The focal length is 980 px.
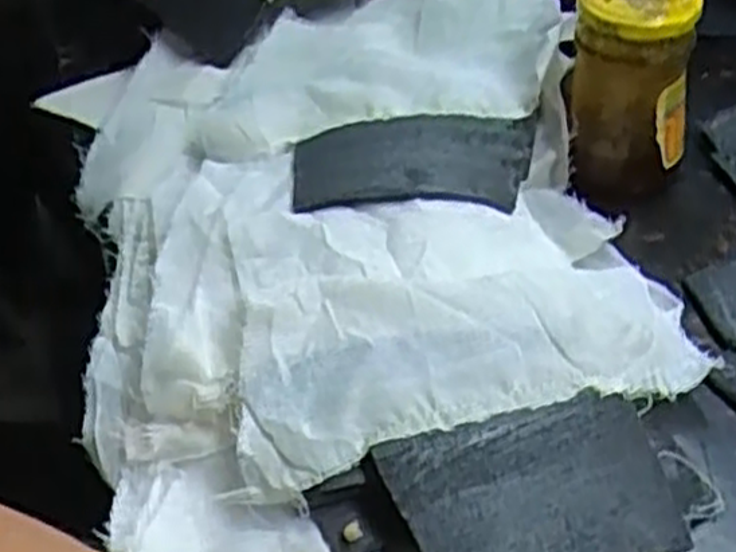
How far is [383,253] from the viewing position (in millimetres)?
415

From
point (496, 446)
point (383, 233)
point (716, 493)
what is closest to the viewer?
point (496, 446)

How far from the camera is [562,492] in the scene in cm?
33.4

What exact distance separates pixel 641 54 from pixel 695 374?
154 millimetres

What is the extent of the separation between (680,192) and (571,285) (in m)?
0.147

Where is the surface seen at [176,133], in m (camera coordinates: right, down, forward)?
(-0.110, -0.082, 0.570)

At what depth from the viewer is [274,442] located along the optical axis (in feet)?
1.168

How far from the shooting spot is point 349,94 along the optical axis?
0.532m

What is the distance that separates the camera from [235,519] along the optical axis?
1.173 ft

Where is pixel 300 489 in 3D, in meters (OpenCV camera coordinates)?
(-0.024, 0.076, 0.345)

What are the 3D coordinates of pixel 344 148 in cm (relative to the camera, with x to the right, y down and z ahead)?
(-1.1, -6.2, 47.8)

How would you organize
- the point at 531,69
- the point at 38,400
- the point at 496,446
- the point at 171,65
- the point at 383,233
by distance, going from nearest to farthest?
the point at 496,446 → the point at 383,233 → the point at 531,69 → the point at 171,65 → the point at 38,400

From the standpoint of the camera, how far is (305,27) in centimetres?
59.9

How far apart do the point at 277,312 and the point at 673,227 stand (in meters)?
0.225

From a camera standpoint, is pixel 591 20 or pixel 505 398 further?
pixel 591 20

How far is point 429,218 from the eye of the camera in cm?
43.1

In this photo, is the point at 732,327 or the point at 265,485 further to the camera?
the point at 732,327

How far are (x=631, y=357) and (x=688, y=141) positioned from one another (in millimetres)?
180

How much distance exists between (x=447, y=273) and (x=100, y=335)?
16.7cm

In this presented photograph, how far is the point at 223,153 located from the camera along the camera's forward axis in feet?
1.697

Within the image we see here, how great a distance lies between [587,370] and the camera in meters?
0.374

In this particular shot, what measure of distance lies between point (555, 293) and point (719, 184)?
0.168m

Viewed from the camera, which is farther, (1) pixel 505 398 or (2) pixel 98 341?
(2) pixel 98 341
